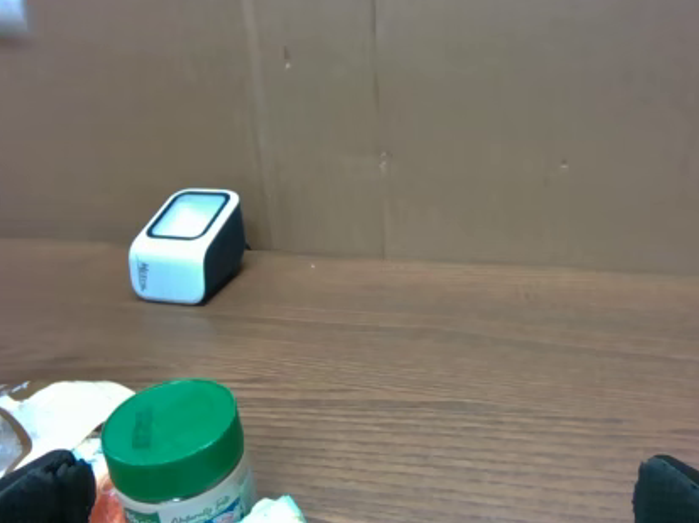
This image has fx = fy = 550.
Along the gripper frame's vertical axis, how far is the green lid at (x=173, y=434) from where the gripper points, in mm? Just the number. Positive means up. -105
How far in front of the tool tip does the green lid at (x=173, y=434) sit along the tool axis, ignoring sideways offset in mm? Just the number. 135
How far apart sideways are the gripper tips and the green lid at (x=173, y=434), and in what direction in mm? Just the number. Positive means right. -97
